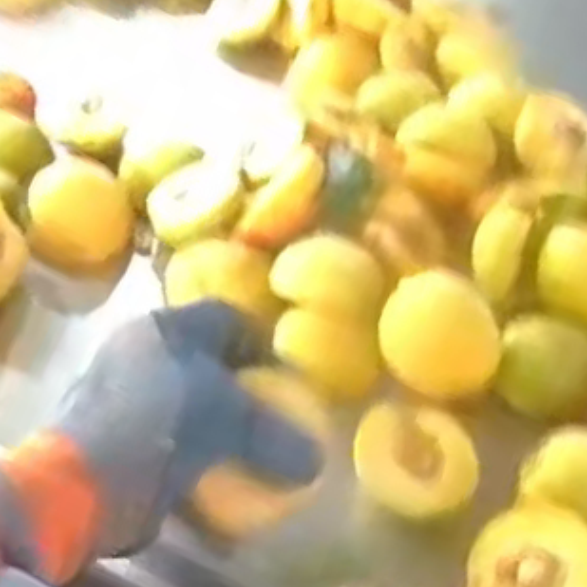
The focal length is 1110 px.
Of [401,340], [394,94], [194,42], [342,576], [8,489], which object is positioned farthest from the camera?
[194,42]

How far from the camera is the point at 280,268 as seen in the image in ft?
1.968

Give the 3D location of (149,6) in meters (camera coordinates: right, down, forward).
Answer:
(-0.114, -0.226, 0.872)

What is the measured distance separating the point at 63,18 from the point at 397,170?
36.5 cm

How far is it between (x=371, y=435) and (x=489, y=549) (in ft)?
0.248

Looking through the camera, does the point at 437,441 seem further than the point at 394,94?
No

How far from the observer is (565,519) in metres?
0.485

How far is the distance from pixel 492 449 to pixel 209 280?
0.585 feet

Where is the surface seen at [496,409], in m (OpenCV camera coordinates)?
(0.104, 0.059, 0.569)

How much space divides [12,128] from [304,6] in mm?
238

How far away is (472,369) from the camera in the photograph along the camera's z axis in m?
0.568

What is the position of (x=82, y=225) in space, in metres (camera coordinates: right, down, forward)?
(-0.125, -0.040, 0.654)

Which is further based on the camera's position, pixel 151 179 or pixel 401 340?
pixel 151 179

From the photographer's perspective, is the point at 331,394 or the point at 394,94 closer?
the point at 331,394

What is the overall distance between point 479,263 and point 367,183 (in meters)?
0.079

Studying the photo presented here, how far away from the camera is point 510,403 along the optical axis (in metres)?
0.568

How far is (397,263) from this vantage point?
612 mm

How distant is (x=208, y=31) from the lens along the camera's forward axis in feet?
2.753

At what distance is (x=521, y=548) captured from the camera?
0.482m

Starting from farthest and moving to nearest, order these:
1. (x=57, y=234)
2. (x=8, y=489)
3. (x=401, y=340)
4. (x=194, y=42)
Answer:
(x=194, y=42)
(x=57, y=234)
(x=401, y=340)
(x=8, y=489)

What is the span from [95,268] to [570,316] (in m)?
0.273

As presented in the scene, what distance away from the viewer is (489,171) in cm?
67.8

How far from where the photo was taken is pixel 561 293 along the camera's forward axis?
0.573 metres
